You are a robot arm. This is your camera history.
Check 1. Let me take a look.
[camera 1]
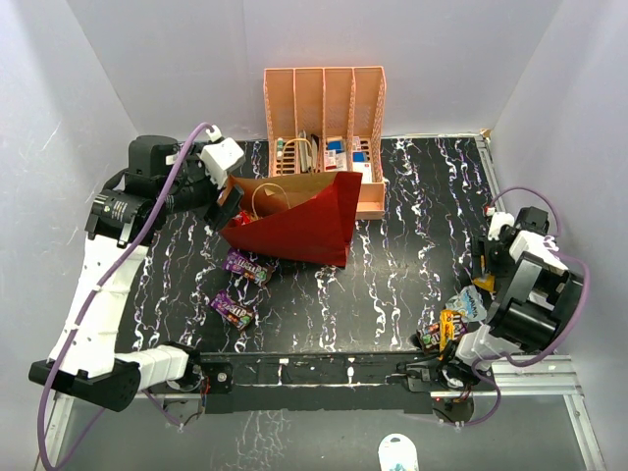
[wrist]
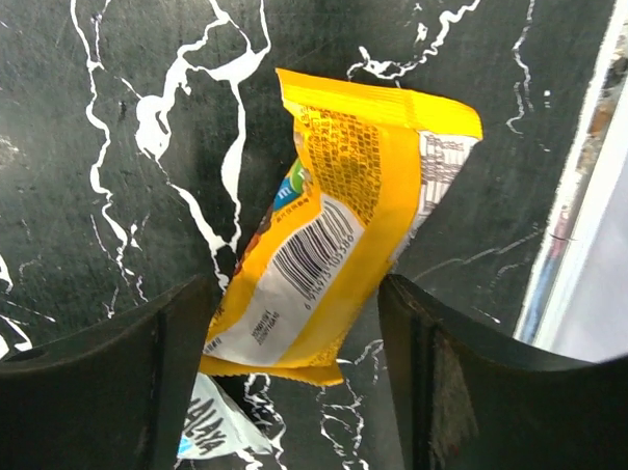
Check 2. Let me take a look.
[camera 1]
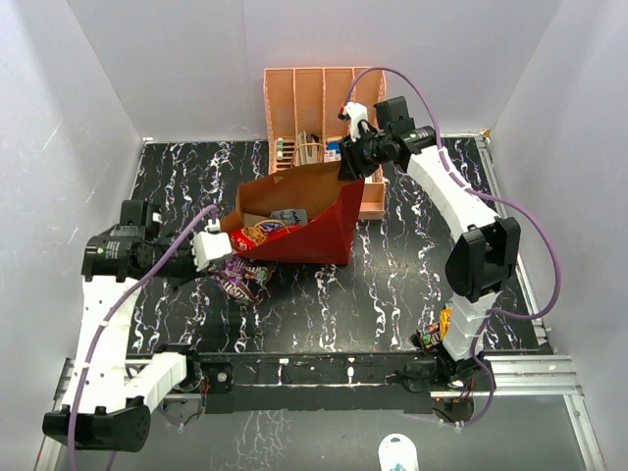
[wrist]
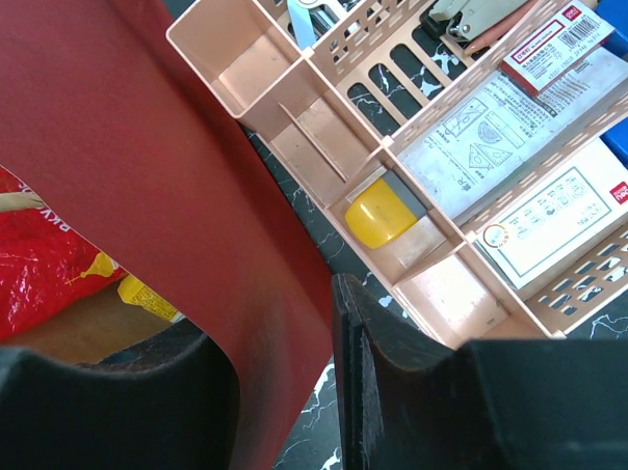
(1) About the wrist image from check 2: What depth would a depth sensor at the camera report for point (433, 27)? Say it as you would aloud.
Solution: Three hundred twenty-four millimetres.
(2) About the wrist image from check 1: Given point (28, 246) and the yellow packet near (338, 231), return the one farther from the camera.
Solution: Point (28, 246).
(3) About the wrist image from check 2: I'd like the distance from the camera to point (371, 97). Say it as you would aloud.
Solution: Three hundred forty-seven millimetres.
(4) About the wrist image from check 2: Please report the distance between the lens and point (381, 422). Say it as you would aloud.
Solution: Seventy-two millimetres.
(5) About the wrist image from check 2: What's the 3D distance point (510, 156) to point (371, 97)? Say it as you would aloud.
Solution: One hundred twenty-one millimetres.
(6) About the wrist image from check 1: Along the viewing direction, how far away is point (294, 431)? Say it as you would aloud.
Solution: Two hundred ten millimetres.
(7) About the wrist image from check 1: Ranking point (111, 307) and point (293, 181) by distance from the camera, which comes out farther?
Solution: Point (111, 307).
